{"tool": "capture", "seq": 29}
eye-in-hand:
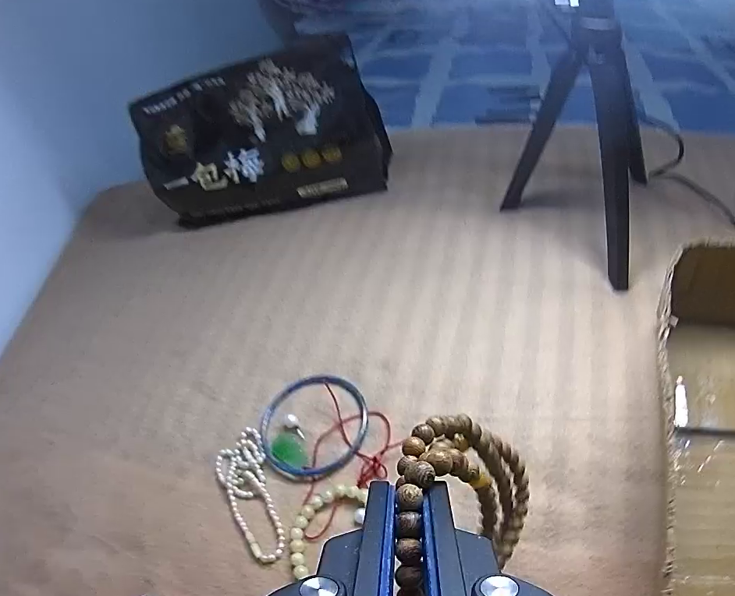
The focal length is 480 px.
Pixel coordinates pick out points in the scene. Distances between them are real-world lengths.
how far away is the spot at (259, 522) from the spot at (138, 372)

roughly 19.0 cm

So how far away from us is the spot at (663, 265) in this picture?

roughly 29.7 cm

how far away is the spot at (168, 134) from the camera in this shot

roughly 42.7 cm

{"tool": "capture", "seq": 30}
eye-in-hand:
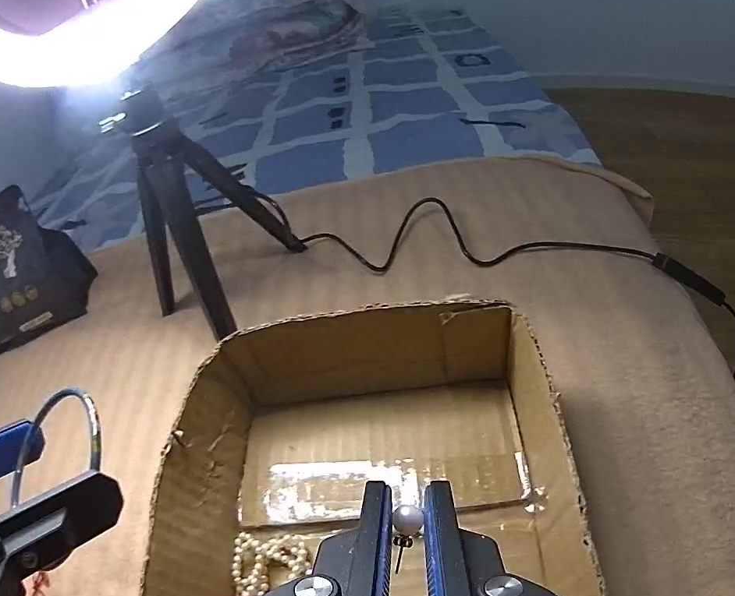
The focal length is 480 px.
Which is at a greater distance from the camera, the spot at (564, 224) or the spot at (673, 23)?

the spot at (673, 23)

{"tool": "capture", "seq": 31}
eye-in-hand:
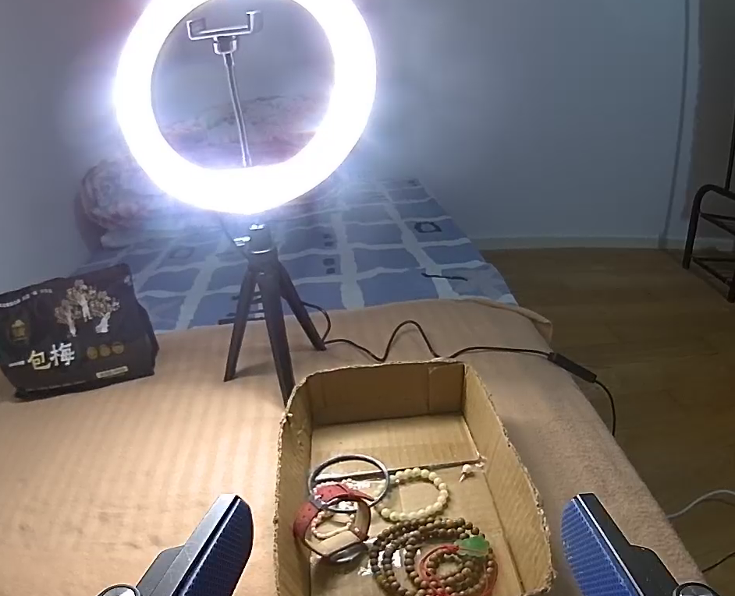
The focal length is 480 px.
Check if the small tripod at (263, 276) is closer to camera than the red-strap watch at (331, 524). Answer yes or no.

no

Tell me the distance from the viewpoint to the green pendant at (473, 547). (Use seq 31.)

roughly 30.6 cm

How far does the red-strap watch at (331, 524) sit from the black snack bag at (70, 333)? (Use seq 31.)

roughly 44.2 cm

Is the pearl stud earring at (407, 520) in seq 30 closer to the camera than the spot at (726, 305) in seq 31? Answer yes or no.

yes

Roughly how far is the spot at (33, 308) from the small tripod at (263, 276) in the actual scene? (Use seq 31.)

roughly 34.4 cm

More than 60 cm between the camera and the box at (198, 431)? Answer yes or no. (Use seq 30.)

no

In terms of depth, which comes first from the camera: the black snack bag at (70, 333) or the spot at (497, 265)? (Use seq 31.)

the black snack bag at (70, 333)

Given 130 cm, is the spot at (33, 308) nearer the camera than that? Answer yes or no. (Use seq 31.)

yes

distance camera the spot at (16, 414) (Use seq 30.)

roughly 35.0 cm

